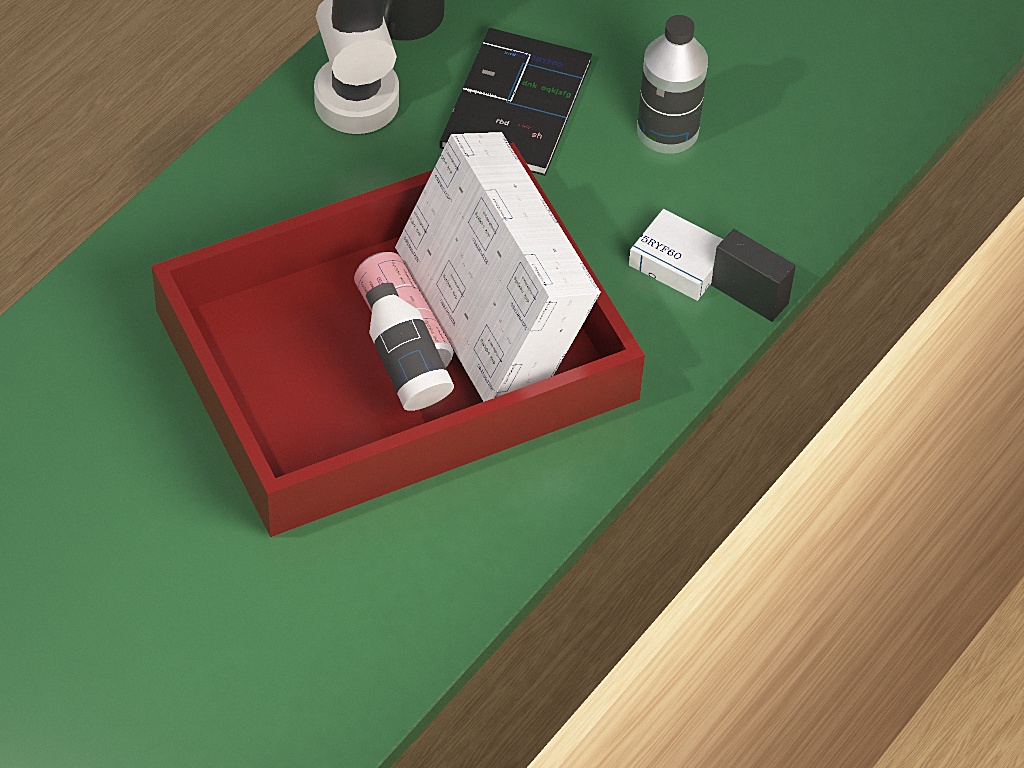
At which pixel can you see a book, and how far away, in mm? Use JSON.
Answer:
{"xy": [520, 94], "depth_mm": 3102}

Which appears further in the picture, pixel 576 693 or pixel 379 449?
pixel 576 693

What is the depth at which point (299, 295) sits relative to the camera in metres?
2.945

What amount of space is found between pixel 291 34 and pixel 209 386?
1548 millimetres

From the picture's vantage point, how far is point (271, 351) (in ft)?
9.520

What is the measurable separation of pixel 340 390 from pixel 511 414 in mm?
189

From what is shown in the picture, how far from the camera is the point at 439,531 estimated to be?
2785mm

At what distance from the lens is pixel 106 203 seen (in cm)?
405.9

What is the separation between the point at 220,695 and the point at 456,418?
0.350 metres

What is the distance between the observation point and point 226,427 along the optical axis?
2792 mm

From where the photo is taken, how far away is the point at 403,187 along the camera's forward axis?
2940 mm

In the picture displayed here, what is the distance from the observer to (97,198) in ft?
13.331

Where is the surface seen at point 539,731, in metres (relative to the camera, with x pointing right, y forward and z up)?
(0.034, 3.585, -0.433)

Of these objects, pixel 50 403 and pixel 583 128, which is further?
pixel 583 128

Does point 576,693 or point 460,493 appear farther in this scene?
point 576,693

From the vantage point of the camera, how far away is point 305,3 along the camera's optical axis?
14.098ft

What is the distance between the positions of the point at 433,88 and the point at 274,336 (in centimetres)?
37.6

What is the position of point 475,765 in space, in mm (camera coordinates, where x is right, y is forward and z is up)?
(-45, 3554, -471)
